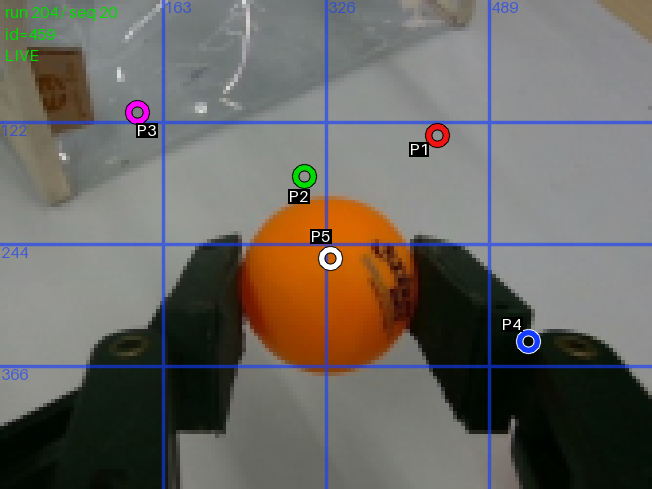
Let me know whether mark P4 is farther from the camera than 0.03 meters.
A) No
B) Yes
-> B
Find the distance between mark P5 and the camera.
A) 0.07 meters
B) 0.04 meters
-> A
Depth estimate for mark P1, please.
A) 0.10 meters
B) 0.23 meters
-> B
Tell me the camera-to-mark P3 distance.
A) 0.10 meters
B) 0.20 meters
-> B
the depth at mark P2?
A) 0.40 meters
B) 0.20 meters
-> B
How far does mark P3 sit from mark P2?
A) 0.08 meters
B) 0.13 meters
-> A
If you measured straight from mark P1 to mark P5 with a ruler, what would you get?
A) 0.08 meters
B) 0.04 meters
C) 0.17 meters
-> C
